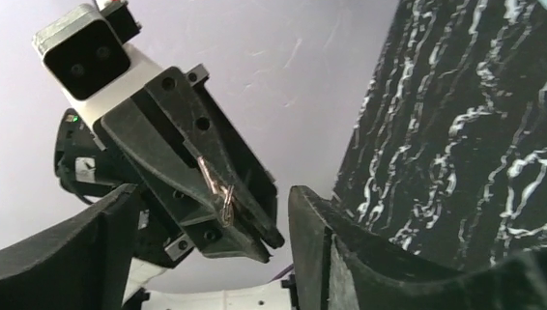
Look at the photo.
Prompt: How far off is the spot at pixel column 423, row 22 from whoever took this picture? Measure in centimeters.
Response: Around 65.8 centimetres.

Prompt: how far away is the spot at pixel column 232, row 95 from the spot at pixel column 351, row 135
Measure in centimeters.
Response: It's about 23.4 centimetres.

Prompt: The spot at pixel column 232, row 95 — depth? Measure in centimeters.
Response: The camera is 76.3 centimetres from the spot at pixel column 232, row 95.

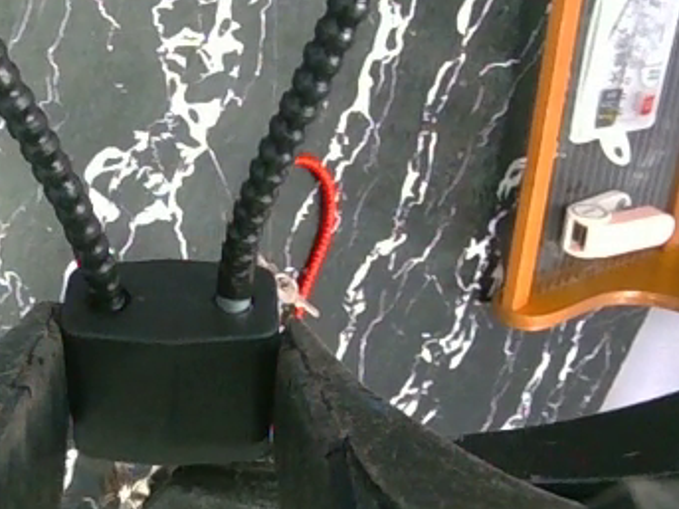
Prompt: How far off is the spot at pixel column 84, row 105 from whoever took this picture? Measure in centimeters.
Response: Around 35.7 centimetres.

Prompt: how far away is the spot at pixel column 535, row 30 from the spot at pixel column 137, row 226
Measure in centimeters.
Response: It's about 27.6 centimetres.

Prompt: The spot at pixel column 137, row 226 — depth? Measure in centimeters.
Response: The camera is 39.9 centimetres from the spot at pixel column 137, row 226.

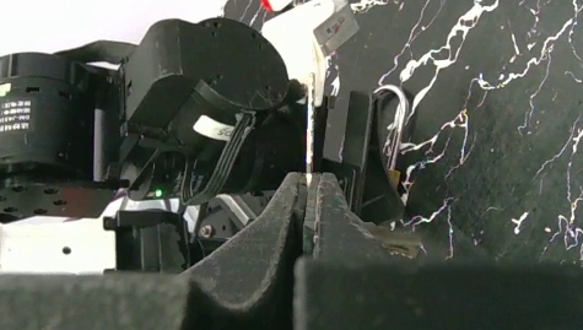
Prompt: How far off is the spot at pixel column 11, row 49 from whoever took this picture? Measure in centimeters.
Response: Around 65.4 centimetres.

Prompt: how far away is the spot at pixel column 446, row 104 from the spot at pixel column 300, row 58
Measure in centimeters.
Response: It's about 14.6 centimetres.

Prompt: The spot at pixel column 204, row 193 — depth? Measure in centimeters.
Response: The camera is 29.8 centimetres from the spot at pixel column 204, row 193.

